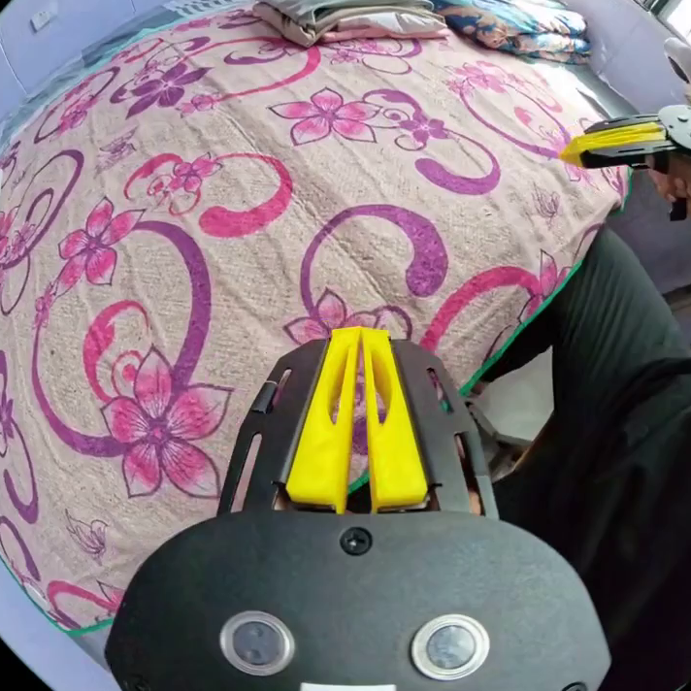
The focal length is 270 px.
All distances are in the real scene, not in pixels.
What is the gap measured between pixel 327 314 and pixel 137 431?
0.204 m

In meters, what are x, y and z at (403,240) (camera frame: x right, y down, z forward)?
(0.055, -0.101, 0.245)

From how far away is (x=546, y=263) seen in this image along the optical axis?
293mm

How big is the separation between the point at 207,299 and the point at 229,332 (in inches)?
1.57

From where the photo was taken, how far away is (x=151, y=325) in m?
0.218

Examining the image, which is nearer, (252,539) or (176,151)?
(252,539)

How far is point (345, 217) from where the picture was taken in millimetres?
247

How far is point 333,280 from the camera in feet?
0.767

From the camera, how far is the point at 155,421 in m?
0.201

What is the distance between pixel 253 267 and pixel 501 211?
286mm

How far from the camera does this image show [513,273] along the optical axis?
0.891ft

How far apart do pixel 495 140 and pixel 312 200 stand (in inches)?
11.83

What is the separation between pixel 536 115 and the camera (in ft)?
1.061

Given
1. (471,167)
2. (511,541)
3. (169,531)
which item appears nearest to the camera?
(511,541)

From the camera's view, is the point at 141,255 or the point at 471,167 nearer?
the point at 141,255

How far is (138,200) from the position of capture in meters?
0.244

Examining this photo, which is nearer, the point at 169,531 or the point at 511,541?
the point at 511,541

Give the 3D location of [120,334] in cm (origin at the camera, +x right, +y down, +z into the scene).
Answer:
(-21.9, -0.7, 21.3)

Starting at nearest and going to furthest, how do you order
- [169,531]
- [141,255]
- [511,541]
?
[511,541]
[169,531]
[141,255]

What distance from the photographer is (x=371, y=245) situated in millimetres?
241

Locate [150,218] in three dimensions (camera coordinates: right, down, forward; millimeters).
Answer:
(-221, -137, 240)

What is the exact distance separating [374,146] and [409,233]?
0.134 metres

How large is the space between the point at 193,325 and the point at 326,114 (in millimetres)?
308
